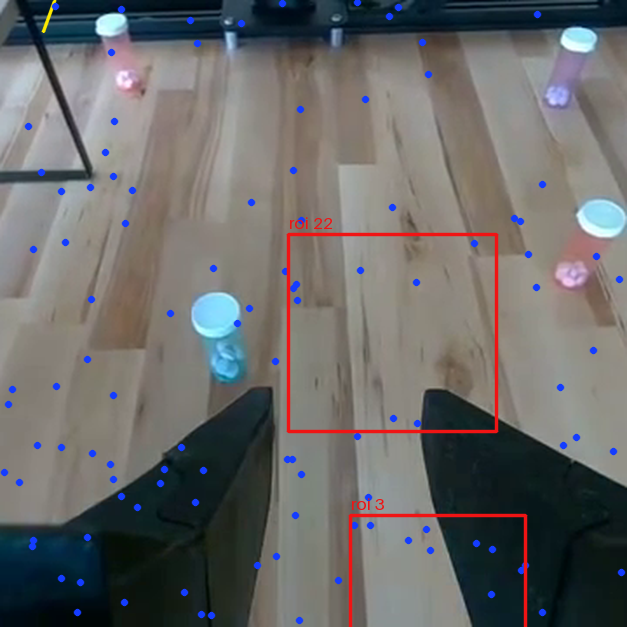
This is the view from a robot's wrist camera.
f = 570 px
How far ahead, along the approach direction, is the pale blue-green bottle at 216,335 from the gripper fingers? 186 millimetres
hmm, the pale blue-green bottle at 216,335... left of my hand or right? Left
